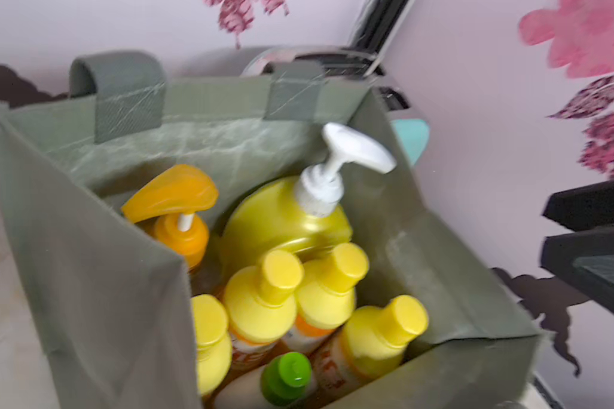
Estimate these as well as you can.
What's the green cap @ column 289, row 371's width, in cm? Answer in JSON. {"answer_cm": 4.1}
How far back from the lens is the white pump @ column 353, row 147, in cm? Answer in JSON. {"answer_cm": 27.9}
